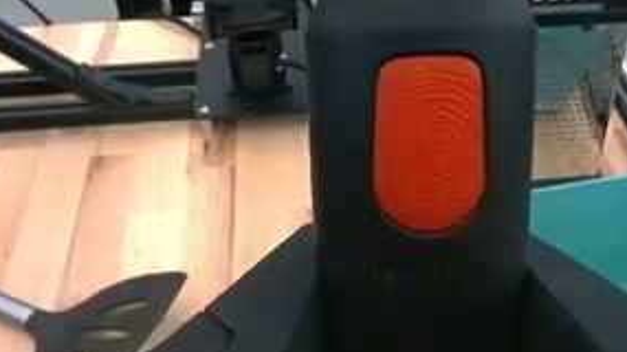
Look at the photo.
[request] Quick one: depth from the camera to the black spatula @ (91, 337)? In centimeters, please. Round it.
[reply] 52 centimeters
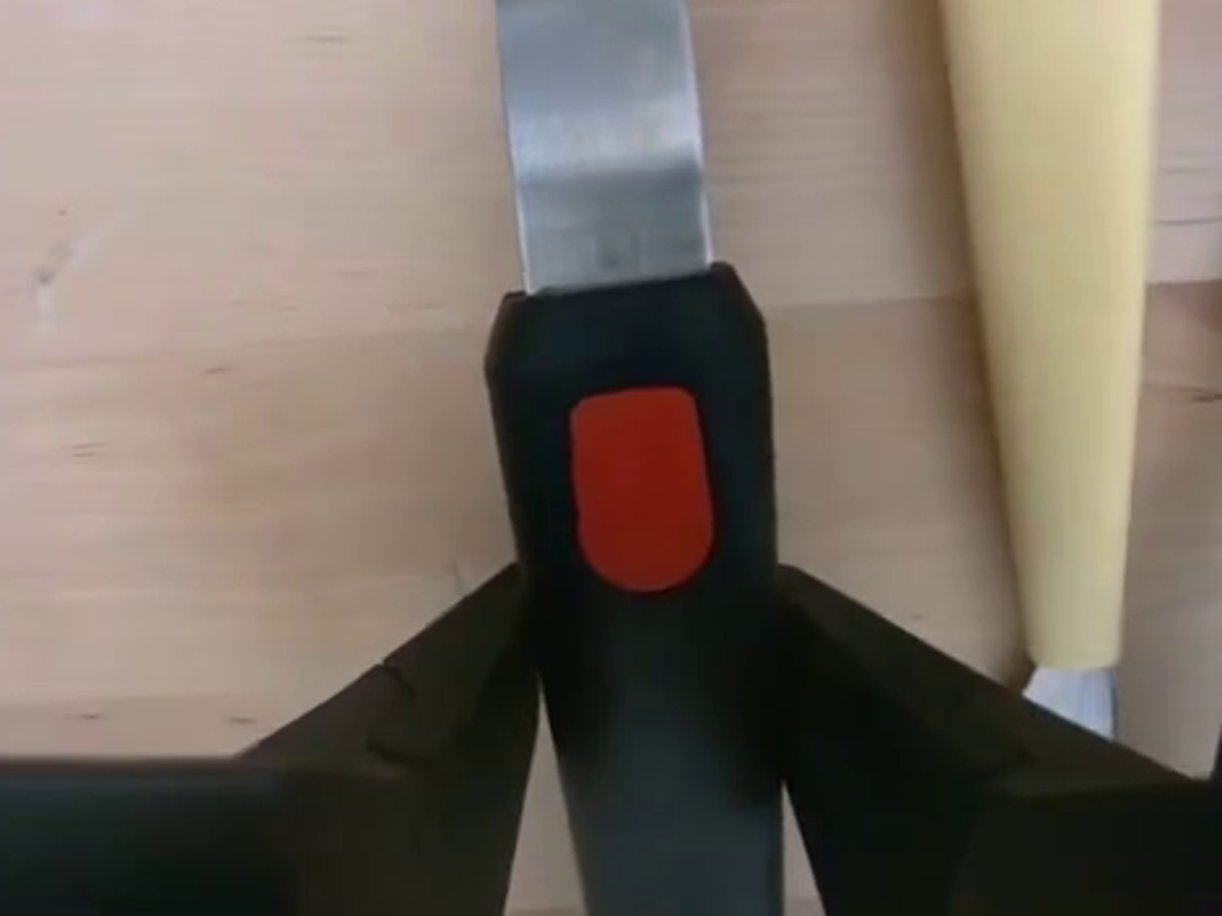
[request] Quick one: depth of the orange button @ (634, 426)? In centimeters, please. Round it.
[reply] 8 centimeters
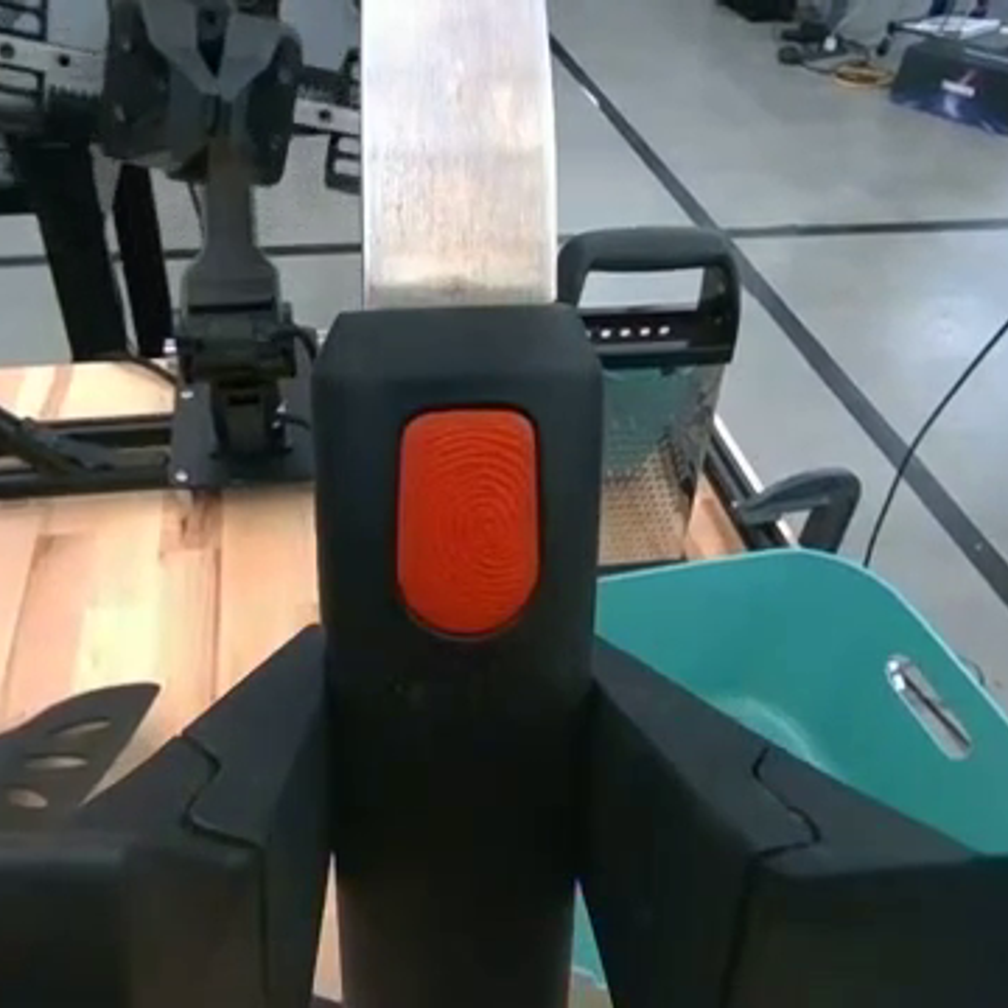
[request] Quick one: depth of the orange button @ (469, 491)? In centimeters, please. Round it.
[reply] 8 centimeters
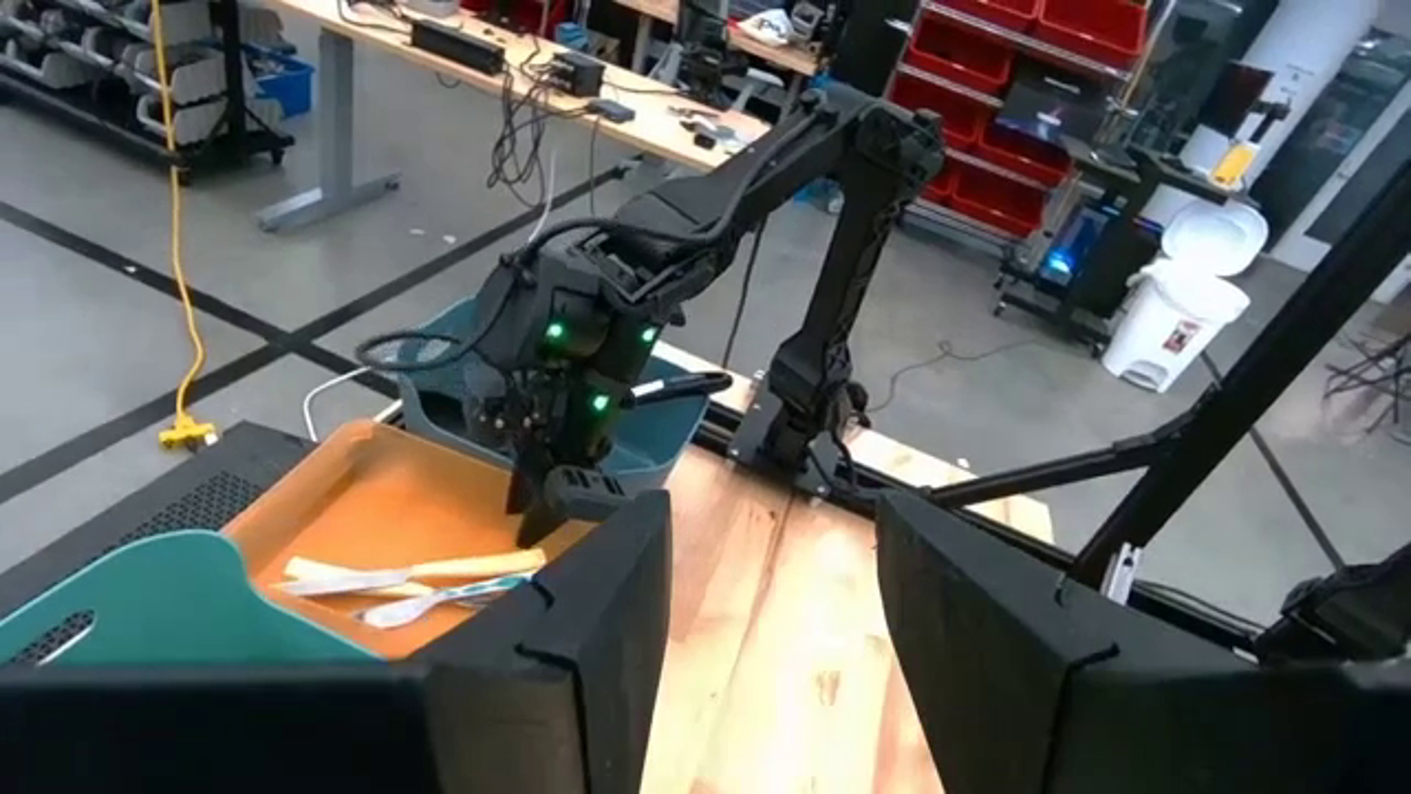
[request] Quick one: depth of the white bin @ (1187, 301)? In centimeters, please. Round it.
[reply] 341 centimeters
